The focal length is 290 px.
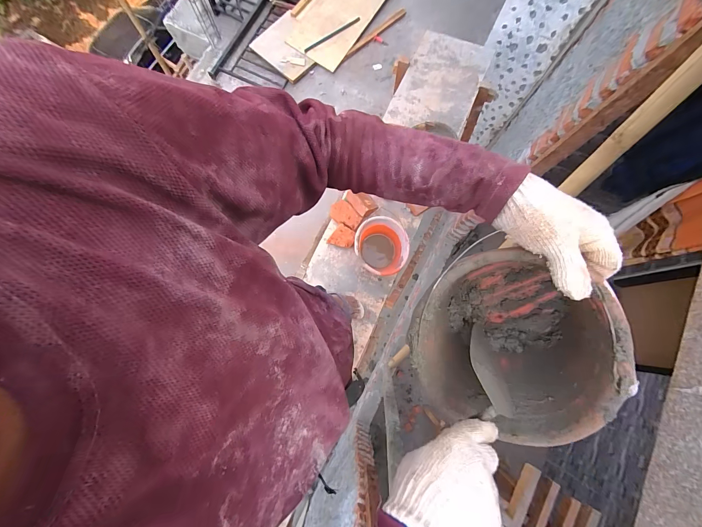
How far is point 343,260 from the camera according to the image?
1.396 m

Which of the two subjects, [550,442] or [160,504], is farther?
[550,442]

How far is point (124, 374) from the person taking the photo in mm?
133

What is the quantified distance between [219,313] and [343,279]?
120.7 centimetres

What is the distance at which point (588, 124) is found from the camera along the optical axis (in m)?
0.935

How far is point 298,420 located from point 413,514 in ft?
0.395

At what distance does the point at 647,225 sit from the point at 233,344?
2.042 m

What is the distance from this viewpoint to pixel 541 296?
449 millimetres

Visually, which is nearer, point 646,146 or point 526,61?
point 646,146

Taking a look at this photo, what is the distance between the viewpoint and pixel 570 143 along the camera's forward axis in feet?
3.350

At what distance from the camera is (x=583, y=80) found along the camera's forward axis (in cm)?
106.9

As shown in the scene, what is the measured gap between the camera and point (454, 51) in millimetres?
1656

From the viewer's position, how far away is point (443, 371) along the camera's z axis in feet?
7.566

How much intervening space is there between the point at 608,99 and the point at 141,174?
1.178 meters

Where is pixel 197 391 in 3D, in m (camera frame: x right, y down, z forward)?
(-0.084, 0.070, 0.161)

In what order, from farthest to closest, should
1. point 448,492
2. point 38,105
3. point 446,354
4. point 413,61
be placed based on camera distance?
point 446,354, point 413,61, point 448,492, point 38,105

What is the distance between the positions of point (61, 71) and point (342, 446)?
2.386 m

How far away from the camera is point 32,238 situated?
0.400 feet

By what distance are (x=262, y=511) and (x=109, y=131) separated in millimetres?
290

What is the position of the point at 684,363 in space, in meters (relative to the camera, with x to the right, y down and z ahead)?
(0.351, 0.106, 0.311)

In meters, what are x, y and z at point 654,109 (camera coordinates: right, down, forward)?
(0.685, -0.347, 0.666)

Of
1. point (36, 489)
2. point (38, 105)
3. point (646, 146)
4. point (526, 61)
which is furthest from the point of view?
point (526, 61)
